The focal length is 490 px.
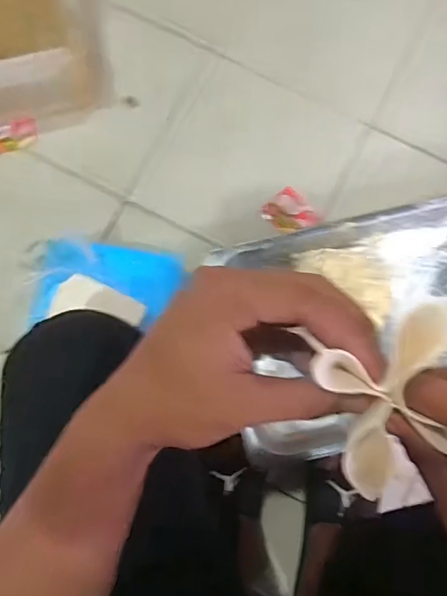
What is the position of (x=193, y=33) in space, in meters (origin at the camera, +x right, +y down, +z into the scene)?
(-0.050, -0.471, 0.940)

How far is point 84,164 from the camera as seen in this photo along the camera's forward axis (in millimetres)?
905

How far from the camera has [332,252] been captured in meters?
0.754

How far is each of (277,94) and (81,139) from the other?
13.60 inches

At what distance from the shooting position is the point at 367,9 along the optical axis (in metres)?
0.937

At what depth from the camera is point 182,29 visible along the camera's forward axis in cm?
93.8

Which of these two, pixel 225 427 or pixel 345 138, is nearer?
pixel 225 427

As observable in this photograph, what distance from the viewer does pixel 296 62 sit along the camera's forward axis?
3.032 ft

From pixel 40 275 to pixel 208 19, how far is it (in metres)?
0.608

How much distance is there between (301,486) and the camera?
0.704 metres

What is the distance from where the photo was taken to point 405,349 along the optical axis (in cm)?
20.2

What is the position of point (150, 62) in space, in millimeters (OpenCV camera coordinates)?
(-125, -410, 918)

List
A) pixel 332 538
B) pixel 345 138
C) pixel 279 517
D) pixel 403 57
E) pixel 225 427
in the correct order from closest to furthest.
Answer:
pixel 225 427
pixel 332 538
pixel 279 517
pixel 345 138
pixel 403 57

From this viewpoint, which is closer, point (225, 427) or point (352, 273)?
point (225, 427)

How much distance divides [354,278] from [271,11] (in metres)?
0.551

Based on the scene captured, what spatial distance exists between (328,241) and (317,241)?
1.8cm

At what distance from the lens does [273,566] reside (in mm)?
678

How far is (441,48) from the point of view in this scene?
894mm

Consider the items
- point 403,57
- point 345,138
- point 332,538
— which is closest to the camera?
point 332,538

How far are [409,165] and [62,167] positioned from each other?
59.2 cm

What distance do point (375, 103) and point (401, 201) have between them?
190mm

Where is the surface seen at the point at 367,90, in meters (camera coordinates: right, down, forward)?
(0.257, -0.364, 0.894)

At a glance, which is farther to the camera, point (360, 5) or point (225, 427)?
point (360, 5)
